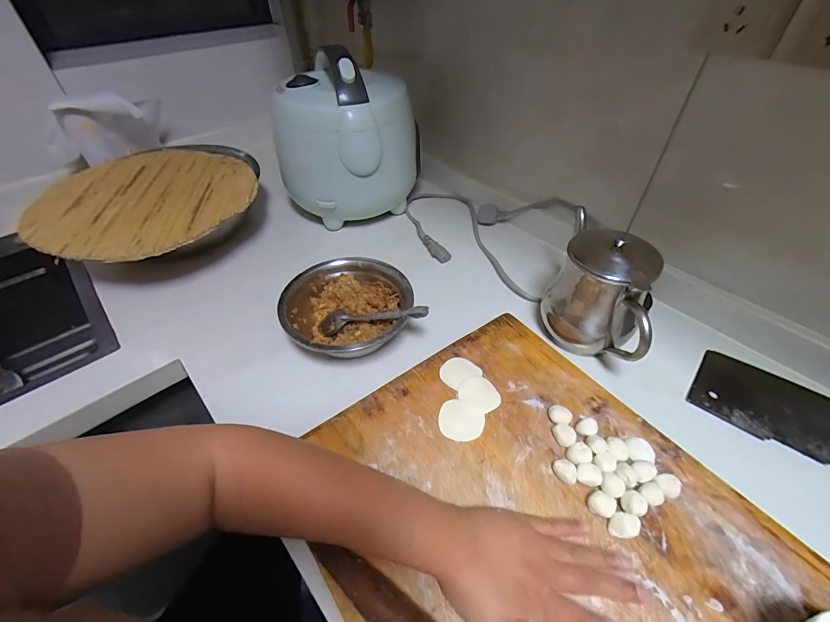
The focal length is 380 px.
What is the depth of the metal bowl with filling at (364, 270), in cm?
52.4
